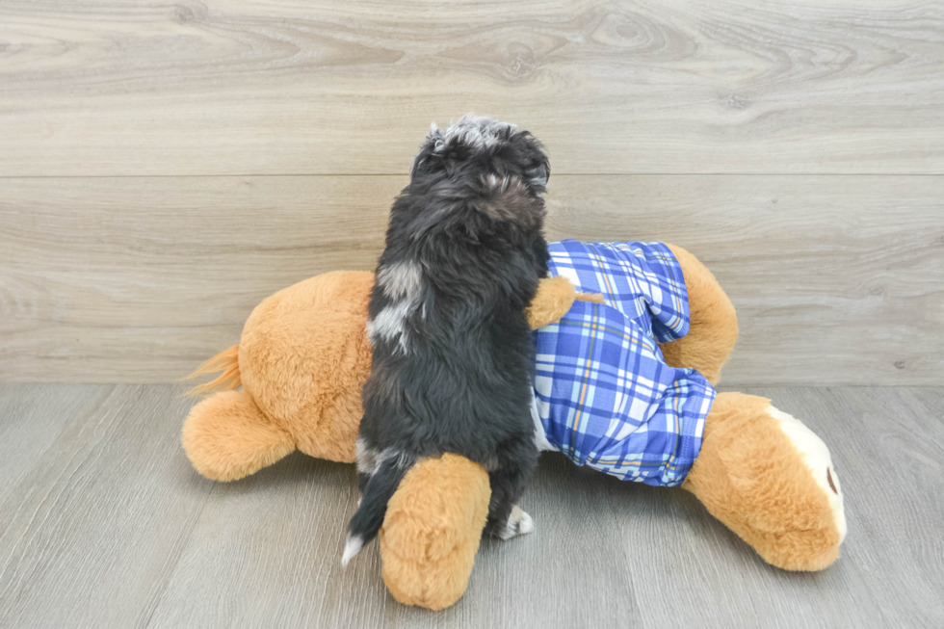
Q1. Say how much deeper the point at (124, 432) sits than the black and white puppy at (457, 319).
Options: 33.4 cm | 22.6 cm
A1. 22.6 cm

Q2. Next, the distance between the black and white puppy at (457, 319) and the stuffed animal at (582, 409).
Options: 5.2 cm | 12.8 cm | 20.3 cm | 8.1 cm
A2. 12.8 cm

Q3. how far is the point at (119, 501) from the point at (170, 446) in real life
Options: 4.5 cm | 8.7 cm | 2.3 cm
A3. 8.7 cm

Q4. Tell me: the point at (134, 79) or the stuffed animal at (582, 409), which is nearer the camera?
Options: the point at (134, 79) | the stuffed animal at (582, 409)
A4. the stuffed animal at (582, 409)

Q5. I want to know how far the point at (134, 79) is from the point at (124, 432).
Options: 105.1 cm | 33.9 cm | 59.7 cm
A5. 33.9 cm

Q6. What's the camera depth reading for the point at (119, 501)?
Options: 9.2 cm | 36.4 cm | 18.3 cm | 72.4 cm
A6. 72.4 cm

